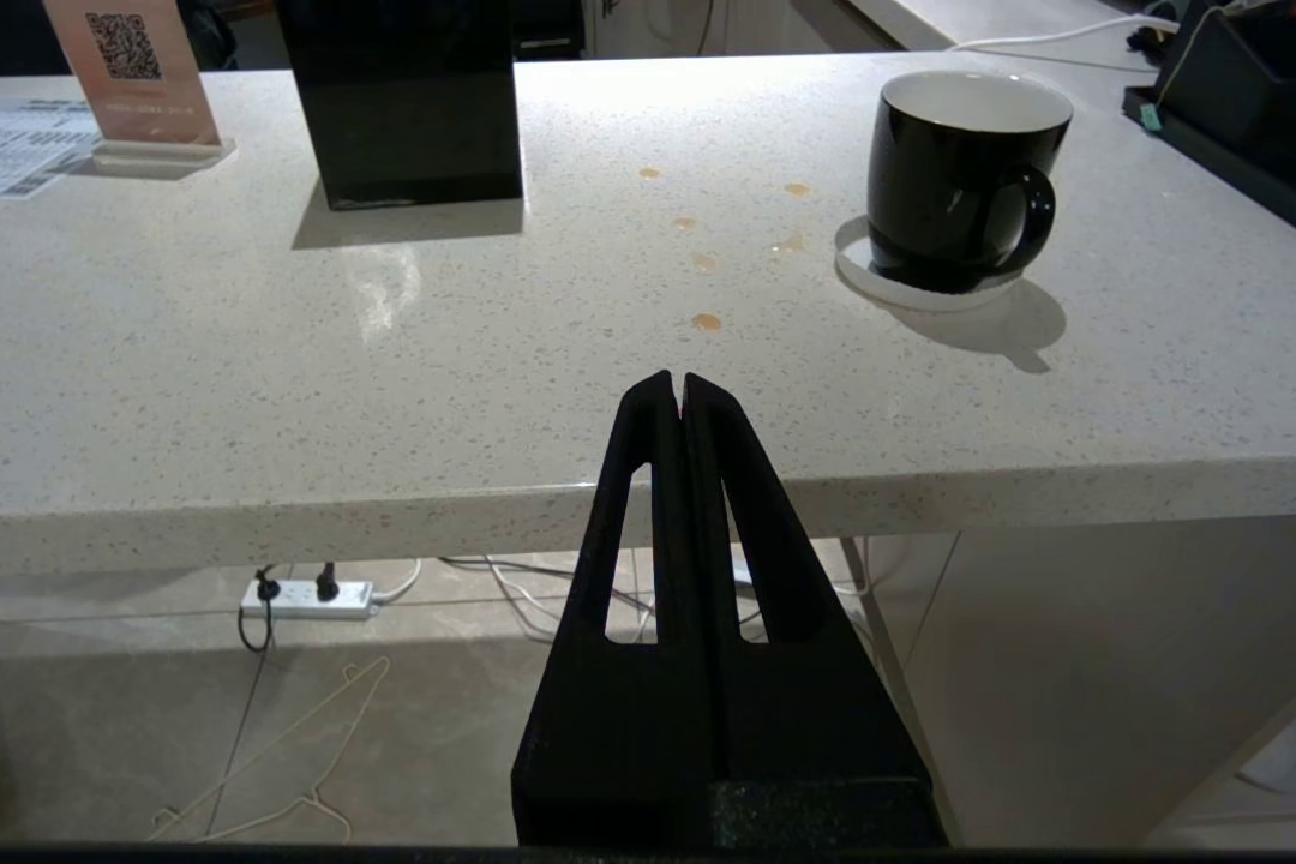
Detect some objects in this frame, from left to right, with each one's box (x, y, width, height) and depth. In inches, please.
white power strip: [241, 580, 138, 40], 52.7 in
black box: [277, 0, 245, 210], 19.2 in
white coaster: [835, 216, 186, 96], 17.4 in
black mug: [868, 71, 205, 223], 15.1 in

